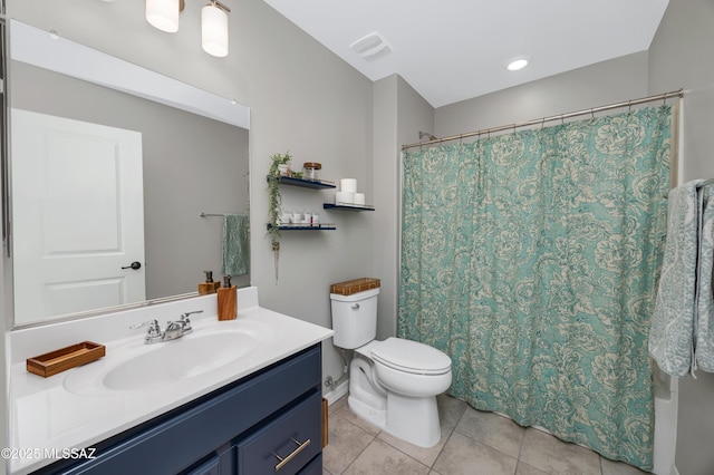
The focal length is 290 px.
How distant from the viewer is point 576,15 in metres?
1.62

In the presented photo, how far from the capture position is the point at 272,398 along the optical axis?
0.96 m

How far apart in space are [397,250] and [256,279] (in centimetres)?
113

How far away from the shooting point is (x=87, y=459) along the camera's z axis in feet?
1.98

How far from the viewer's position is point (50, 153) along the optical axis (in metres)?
0.94

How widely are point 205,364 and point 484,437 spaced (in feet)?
5.37

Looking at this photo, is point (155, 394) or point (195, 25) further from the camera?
point (195, 25)

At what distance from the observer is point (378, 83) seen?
230 cm

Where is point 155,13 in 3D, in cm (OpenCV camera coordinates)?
(-73, -81, 103)

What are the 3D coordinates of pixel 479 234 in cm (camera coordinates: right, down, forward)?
(82, -2, 193)

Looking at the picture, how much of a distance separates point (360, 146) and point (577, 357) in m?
1.93

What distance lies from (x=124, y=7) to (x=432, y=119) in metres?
2.35

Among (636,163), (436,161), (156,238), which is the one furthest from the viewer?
(436,161)

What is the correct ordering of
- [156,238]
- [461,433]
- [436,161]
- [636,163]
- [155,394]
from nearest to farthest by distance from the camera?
[155,394]
[156,238]
[636,163]
[461,433]
[436,161]

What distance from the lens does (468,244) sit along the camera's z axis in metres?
1.98

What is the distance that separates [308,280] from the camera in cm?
183

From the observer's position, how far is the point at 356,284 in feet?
6.48

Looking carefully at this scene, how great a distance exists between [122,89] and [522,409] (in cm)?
260

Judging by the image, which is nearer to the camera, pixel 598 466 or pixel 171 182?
pixel 171 182

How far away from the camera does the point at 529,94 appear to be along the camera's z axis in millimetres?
2314

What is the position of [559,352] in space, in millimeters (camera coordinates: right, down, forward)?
(1175, 670, 1666)

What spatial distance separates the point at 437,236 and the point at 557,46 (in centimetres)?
146

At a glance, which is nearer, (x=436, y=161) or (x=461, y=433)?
(x=461, y=433)
